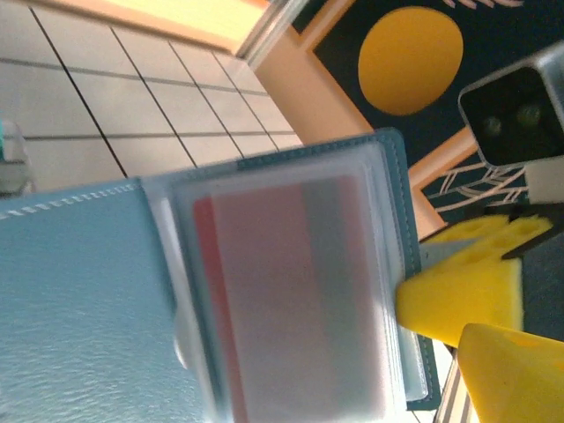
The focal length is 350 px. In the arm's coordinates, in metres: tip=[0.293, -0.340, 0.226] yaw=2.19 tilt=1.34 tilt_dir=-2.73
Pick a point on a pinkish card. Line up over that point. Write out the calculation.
Pinkish card: pixel (291, 299)
Where the gripper would land: (210, 382)
Error right in the image ≈ 0.010 m
Error up in the image ≈ 0.020 m
Image right, in the arm's axes = (cos(yaw), sin(yaw)) = (cos(2.19), sin(2.19)) = (-0.580, 0.814)
Image up, in the arm's axes = (-sin(yaw), cos(yaw)) = (-0.814, -0.580)
Move = error right · image right + error up · image up = 0.010 · (-0.580, 0.814) + 0.020 · (-0.814, -0.580) = (-0.022, -0.003) m
Goal = tip + move = (0.293, -0.340) + (-0.022, -0.003) = (0.271, -0.343) m
Distance to move = √((-0.022)² + (-0.003)²) = 0.022 m
Lined up before the move (within 0.02 m)? 0.022 ≥ 0.02, so no
